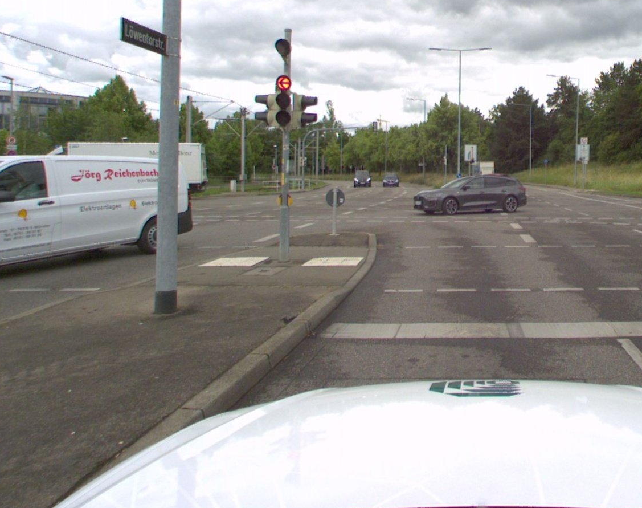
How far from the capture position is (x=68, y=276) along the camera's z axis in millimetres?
9784

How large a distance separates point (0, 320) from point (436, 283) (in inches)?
190

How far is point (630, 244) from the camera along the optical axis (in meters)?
10.2

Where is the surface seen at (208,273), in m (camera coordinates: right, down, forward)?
(-1.52, 0.25, 9.00)

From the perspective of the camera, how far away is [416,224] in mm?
16017

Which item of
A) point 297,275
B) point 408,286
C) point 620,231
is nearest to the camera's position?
point 408,286

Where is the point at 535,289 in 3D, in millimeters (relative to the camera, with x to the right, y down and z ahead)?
(2722, 490, 6748)

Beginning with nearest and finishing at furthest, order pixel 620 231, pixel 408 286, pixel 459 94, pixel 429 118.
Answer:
pixel 408 286
pixel 620 231
pixel 459 94
pixel 429 118

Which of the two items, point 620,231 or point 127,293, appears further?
point 620,231

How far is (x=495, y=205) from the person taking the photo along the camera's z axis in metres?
20.3

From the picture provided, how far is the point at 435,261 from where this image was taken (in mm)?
9383

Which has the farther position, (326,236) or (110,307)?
(326,236)

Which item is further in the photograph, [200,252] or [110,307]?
[200,252]

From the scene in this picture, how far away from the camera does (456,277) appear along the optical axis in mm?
7907

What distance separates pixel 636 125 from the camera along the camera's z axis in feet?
208

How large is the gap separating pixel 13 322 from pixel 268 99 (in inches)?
192

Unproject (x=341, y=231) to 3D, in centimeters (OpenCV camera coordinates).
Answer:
(63, -58, 1469)

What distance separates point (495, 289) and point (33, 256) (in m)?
7.21

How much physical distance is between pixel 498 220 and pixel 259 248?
8.27 metres

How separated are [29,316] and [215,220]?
13.2 m

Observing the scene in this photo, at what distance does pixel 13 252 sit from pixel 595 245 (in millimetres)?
9958

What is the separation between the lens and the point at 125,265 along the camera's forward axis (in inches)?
419

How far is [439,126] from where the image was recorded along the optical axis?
203 ft
